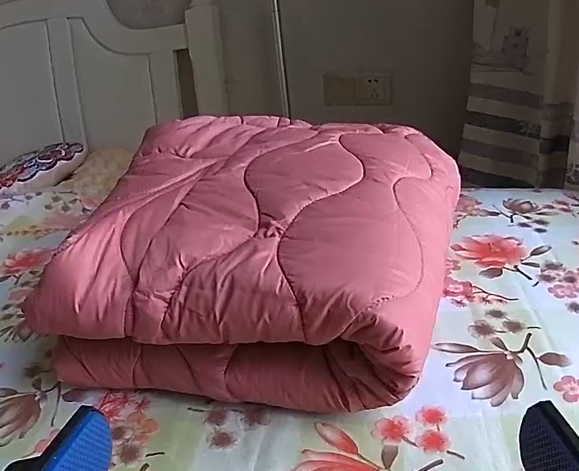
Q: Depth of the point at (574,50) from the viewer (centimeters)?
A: Its depth is about 66.2 centimeters.
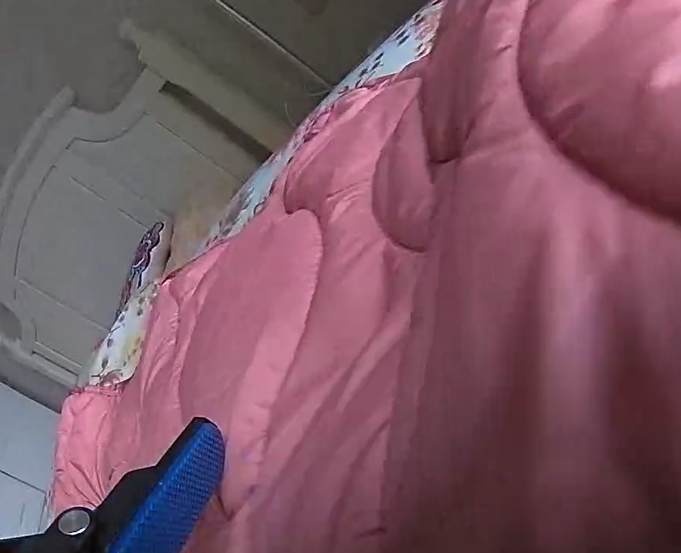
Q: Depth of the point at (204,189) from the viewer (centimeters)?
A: Its depth is about 129.7 centimeters.
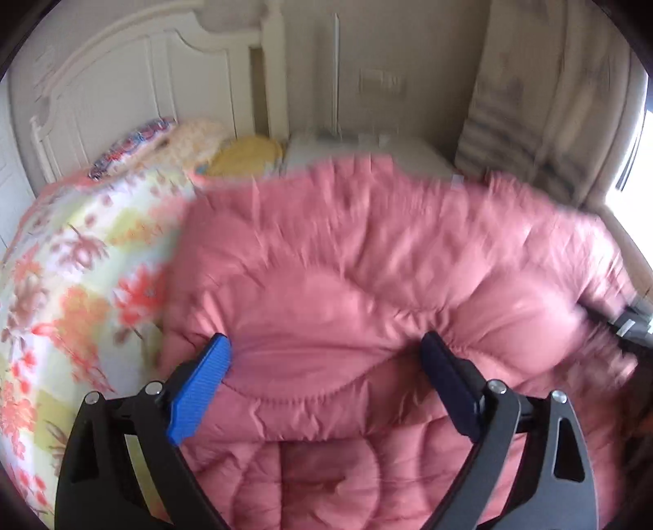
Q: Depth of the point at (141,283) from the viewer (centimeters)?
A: Its depth is about 18.3 centimeters.
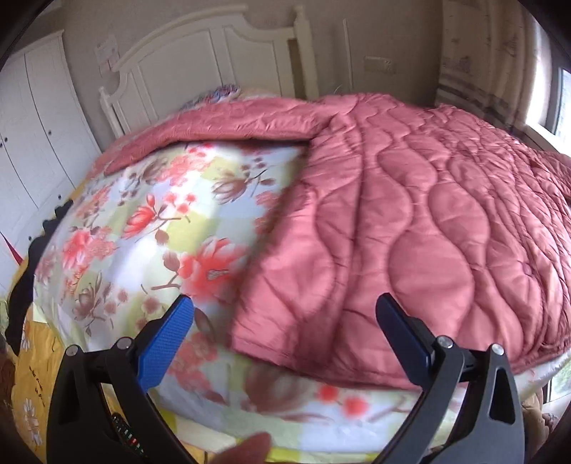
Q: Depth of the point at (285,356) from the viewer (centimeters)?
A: Its depth is about 12.7 centimeters.
